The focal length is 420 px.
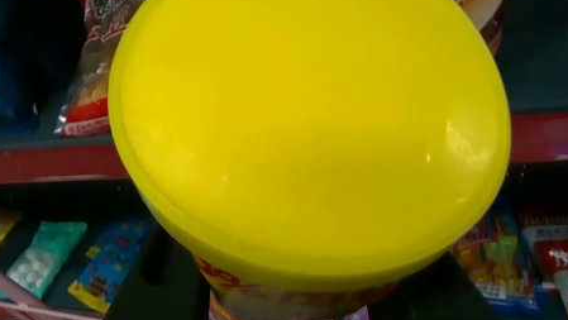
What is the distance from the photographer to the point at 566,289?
2.009 feet

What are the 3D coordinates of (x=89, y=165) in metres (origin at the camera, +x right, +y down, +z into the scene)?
(-0.213, 0.006, 0.431)

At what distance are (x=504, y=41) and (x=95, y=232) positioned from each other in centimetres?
82.2

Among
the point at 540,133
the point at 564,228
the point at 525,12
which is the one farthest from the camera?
the point at 564,228

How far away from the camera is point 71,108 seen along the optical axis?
1.501 ft

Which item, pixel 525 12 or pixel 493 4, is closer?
pixel 493 4

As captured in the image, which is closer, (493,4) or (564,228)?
(493,4)

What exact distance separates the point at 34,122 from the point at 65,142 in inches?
4.00

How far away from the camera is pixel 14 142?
0.47m

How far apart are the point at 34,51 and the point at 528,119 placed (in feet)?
2.06

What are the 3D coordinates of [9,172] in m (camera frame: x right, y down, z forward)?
(-0.328, 0.015, 0.461)

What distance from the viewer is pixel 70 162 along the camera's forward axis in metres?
0.44

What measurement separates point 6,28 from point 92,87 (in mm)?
190

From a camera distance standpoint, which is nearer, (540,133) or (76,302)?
(540,133)

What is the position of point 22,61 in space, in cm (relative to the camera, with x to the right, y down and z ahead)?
(-36.4, -13.8, 54.3)

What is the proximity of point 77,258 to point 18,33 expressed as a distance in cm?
48.5

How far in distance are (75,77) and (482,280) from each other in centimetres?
63.7

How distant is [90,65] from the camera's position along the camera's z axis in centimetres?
46.1

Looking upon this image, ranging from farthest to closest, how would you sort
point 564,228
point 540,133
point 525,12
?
point 564,228
point 525,12
point 540,133

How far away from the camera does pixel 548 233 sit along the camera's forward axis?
684 mm

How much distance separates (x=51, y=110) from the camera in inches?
20.46

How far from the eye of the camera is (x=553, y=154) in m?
0.33

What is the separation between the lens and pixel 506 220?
705mm
